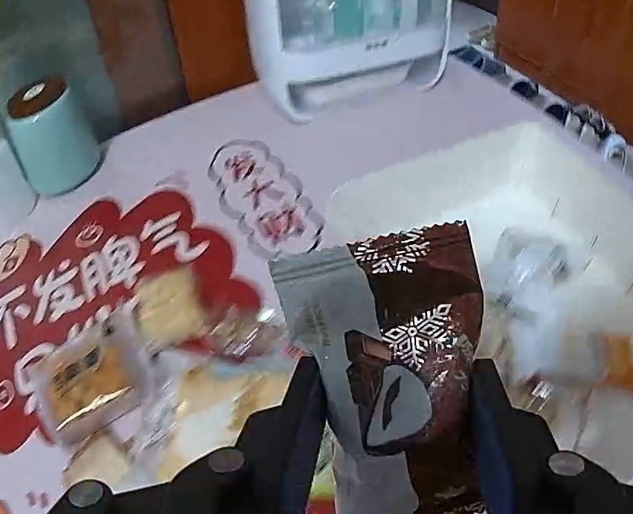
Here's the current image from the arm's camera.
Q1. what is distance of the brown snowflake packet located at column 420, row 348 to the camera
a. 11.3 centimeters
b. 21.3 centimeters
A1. a.

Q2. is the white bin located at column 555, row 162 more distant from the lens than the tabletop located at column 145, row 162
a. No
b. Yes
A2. a.

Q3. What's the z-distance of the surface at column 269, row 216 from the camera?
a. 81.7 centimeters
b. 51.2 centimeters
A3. b.

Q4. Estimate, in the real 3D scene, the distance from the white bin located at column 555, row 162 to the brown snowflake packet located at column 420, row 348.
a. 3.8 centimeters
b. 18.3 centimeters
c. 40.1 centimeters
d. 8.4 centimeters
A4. c.

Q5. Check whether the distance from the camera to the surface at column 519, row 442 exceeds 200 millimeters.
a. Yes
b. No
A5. b.

